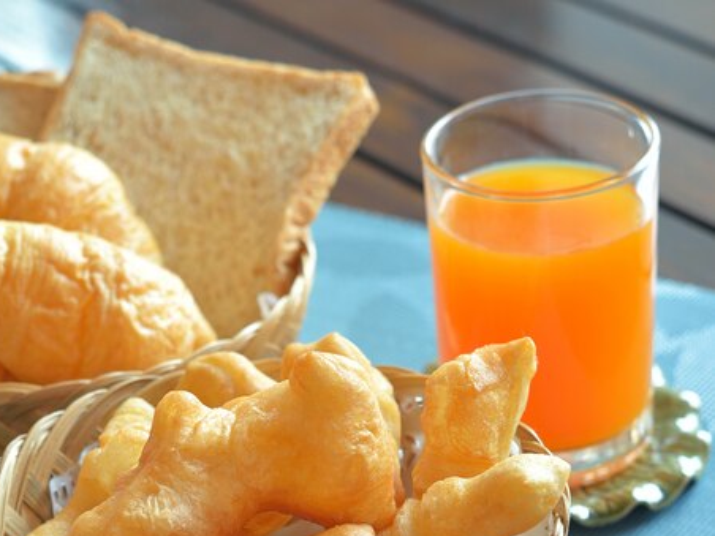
Guess the length of the glass of orange juice @ (552, 258).
Answer: 131 mm
Tell me if the toast slice @ (212, 152) would slide into a 63 mm opening without touching the sides. Reply YES or NO.
Answer: NO
I'm wondering whether the glass of orange juice @ (552, 258) is less wide than 160 mm. Reply YES or NO.
Answer: YES
From this vantage point, how far off is the toast slice @ (212, 152)?
Answer: 810 mm
What distance separates the croissant @ (62, 301) from the camera?
Answer: 692 mm
